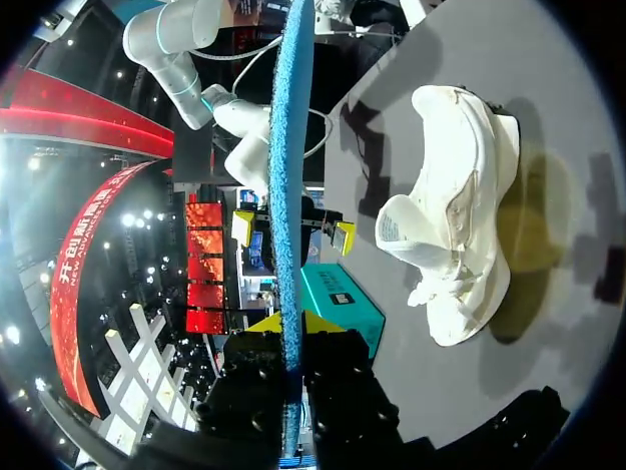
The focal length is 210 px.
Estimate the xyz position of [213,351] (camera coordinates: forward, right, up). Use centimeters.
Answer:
(651.1, -370.2, -441.2)

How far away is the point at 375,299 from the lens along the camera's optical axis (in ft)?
1.58

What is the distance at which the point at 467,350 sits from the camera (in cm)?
19.7

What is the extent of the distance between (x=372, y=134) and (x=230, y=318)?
287.46 inches

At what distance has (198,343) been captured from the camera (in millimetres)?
6173

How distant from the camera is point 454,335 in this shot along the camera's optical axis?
179 millimetres

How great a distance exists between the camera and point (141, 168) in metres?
3.72

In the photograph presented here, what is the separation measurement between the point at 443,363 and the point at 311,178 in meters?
2.20

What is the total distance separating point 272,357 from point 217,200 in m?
6.66

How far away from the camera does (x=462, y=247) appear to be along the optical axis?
5.69 inches

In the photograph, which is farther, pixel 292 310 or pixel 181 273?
pixel 181 273

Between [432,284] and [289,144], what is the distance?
194 millimetres

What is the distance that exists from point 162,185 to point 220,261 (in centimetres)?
298.4

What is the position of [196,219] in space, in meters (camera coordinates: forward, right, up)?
(5.877, -3.596, 0.465)

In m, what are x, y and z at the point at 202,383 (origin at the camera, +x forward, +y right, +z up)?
(5.459, -3.887, -5.352)

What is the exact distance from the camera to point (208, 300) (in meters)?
6.23

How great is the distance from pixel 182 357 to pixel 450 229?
769.1 cm

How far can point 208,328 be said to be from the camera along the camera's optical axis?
20.470 ft

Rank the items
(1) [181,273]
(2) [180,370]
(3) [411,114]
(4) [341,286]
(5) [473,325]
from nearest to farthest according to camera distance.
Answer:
1. (5) [473,325]
2. (3) [411,114]
3. (4) [341,286]
4. (2) [180,370]
5. (1) [181,273]

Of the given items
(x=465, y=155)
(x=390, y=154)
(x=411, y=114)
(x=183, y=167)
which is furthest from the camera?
(x=183, y=167)

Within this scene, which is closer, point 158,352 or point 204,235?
point 158,352

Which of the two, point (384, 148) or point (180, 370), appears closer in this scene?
point (384, 148)

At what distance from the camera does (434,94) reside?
0.442 ft
